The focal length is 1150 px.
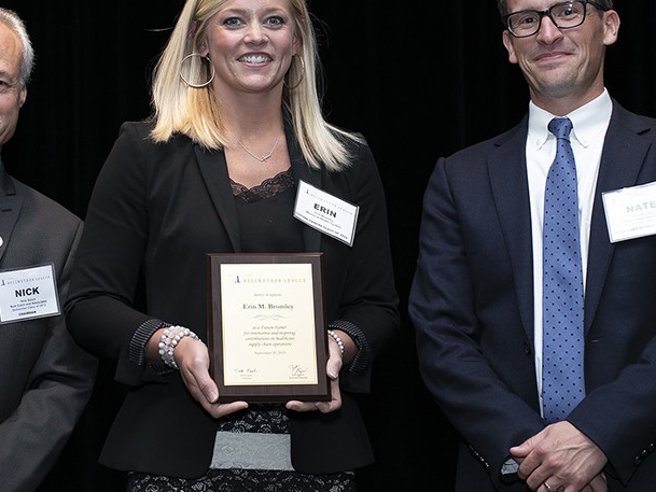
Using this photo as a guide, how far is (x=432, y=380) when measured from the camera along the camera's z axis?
8.84 ft

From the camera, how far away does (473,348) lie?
2678mm

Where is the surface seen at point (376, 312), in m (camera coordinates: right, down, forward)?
(0.11, 0.16, 2.74)

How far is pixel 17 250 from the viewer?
2937 millimetres

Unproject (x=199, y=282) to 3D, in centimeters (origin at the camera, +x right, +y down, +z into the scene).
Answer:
(-29, 8, 259)

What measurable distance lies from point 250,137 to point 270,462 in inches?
31.1

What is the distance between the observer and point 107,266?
265 cm

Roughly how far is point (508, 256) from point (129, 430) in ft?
3.12

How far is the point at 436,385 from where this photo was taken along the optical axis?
2.68 metres

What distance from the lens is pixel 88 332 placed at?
2.60m

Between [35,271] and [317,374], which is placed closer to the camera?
[317,374]

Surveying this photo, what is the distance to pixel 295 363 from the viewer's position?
7.72 feet

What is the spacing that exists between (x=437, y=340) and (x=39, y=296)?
1013 millimetres

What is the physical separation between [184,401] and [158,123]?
0.68 metres

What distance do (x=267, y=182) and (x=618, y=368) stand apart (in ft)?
2.93

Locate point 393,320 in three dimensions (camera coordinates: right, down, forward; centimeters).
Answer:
(16, 18, 277)

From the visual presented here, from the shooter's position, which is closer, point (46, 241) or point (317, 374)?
point (317, 374)

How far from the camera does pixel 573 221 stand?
2672 millimetres

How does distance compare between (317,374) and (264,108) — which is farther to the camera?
(264,108)

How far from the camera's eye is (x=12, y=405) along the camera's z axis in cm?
287

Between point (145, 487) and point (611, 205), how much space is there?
121 cm
